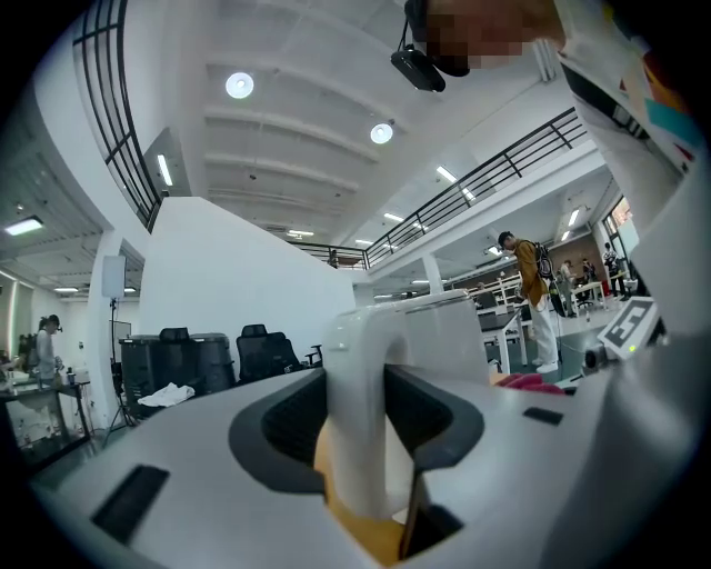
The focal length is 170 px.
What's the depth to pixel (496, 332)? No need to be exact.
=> 1.1 metres
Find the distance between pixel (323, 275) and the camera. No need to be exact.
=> 3.4 metres
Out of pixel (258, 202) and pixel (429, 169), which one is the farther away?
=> pixel (258, 202)
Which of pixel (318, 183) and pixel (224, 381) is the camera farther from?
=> pixel (318, 183)
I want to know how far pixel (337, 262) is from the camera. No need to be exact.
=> 5.8 metres
